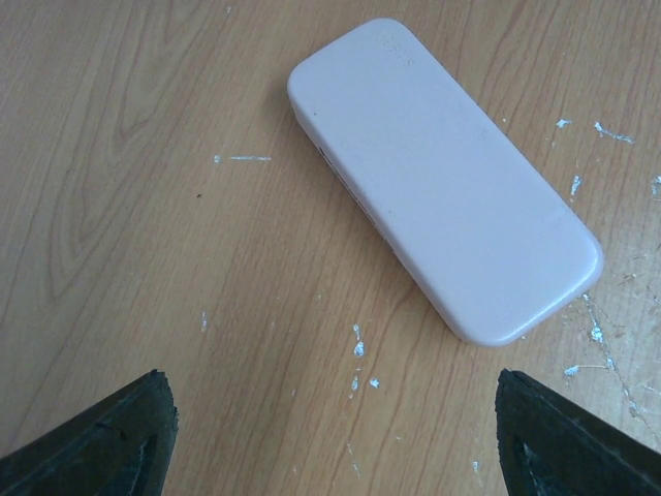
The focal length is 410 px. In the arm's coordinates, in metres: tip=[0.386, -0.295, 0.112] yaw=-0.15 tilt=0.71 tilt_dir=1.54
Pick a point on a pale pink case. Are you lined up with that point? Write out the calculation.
Pale pink case: at (490, 242)
Where the gripper would land if lowered straight down: (355, 379)
Gap right in the picture ≈ 0.058 m
Gap up in the picture ≈ 0.055 m
Picture right, in the arm's axes = (cos(yaw), sin(yaw)) = (cos(-0.15), sin(-0.15)) = (0.989, -0.149)
Picture up, in the arm's axes = (-sin(yaw), cos(yaw)) = (0.149, 0.989)
Move = gap right * picture right + gap up * picture up = 0.058 * (0.989, -0.149) + 0.055 * (0.149, 0.989) = (0.066, 0.046) m
Goal = tip + move = (0.386, -0.295) + (0.066, 0.046) = (0.452, -0.249) m
Distance to move = sqrt(0.066^2 + 0.046^2) = 0.080 m
Lined up (within 0.02 m)? 0.080 >= 0.02, so no
